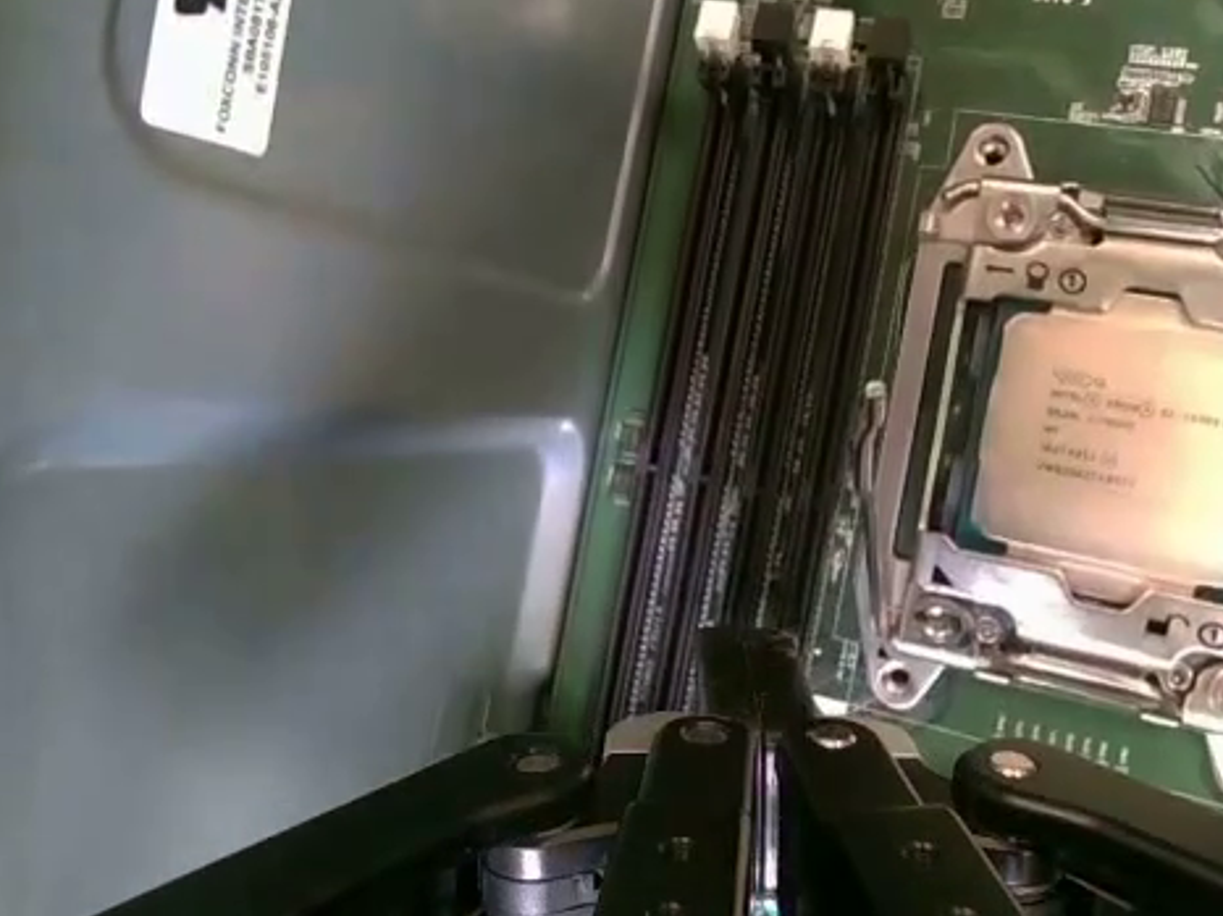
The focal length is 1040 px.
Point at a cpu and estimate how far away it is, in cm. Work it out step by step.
Pixel: (1135, 450)
Edge pixels: (1097, 561), (1157, 322)
Apparent span = √((1157 - 1097)² + (561 - 322)²) = 246 px
Actual span ≈ 3.9 cm
Depth = focal length × actual span / apparent span = 1040 × 3.9 / 246 = 16.5 cm
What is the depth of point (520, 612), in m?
0.193
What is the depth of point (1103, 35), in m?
0.177
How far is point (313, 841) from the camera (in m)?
0.091
